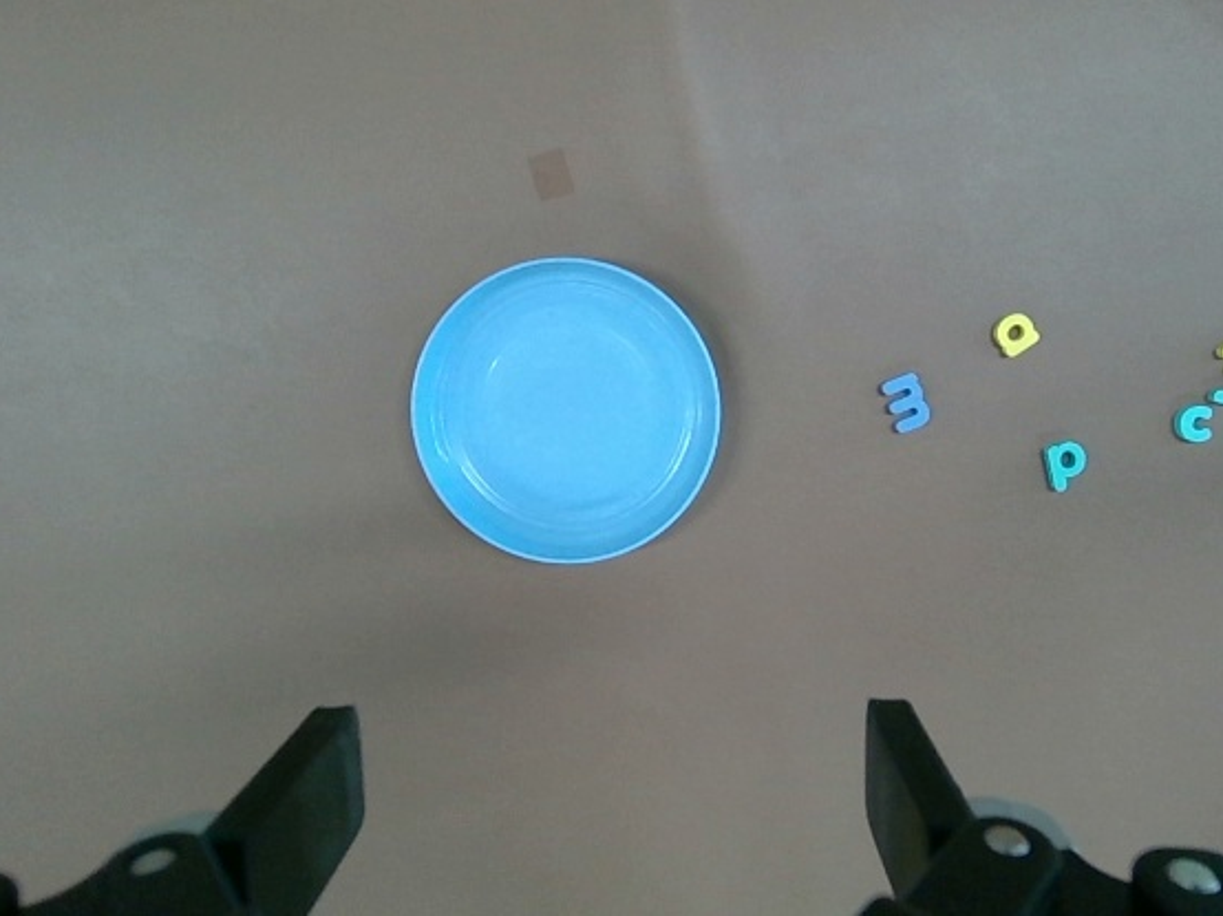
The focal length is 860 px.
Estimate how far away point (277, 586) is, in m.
0.586
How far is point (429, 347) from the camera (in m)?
0.543
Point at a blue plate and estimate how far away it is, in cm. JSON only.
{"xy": [564, 398], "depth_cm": 56.7}
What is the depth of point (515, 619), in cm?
58.9
